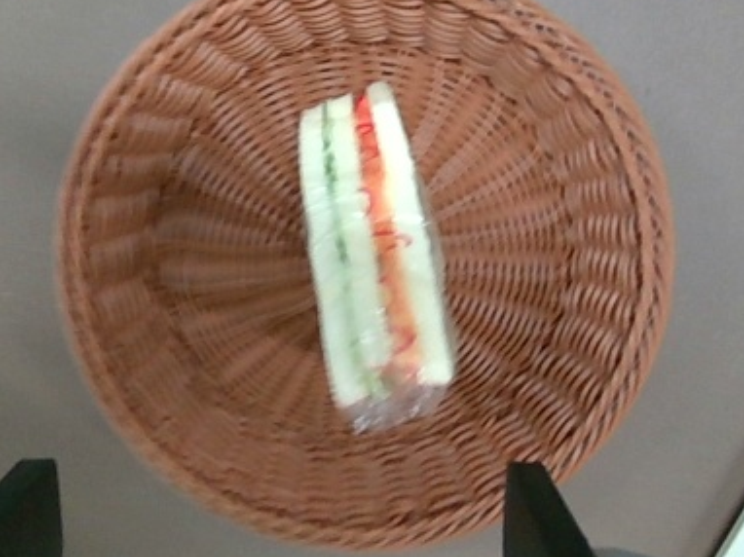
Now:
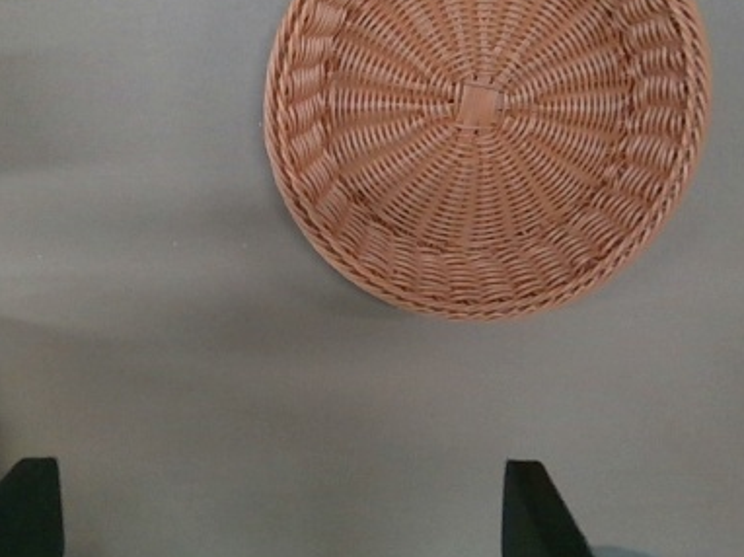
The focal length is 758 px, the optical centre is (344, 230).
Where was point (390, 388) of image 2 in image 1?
[117, 541]
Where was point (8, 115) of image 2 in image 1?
out of view
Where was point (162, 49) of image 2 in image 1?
[1, 7]
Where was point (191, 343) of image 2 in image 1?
out of view
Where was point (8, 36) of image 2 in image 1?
out of view
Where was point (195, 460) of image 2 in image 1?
out of view
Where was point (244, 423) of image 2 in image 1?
out of view
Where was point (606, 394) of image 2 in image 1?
out of view
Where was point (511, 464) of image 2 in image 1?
on the gripper
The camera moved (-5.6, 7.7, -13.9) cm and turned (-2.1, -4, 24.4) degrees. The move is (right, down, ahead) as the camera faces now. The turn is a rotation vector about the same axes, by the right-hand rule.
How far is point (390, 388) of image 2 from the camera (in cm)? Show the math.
Match in image 1: (117, 541)
Lens distortion: small
With the camera's turn undone = (117, 541) rotated by (2.1, 4, -24.4) degrees = (313, 559)
Shift in y = 559 − 388 = 171 px
Pixels from centre = 559 − 230 = 329 px
Depth = (focal length × move down − pixels from centre × move ahead) ÷ shift = (758 × 7.7 − 329 × (-13.9)) ÷ 171 = (5836.6 − (-4573.1)) ÷ 171 = 10409.7 ÷ 171 = 60.9 cm
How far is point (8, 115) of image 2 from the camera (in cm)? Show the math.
Match in image 1: out of view, so can't triangulate
Estimated depth ≈ 54.8 cm
